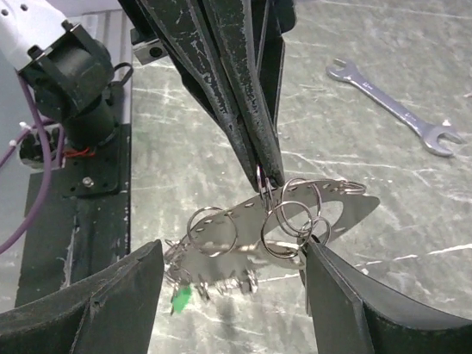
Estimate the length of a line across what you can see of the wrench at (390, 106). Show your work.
Real size ≈ 19.6 cm
Endpoints: (329, 66), (439, 139)
Size in the image = √((439 - 329)² + (139 - 66)²) = 132 px
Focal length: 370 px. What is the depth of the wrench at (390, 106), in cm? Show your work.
Distance = focal length · real size / size in the image = 370 · 19.6 / 132 = 54.9 cm
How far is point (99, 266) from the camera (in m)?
0.41
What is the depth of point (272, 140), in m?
0.13
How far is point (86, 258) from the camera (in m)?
0.42
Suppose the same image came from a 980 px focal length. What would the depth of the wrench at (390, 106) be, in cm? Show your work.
Distance = focal length · real size / size in the image = 980 · 19.6 / 132 = 145.5 cm
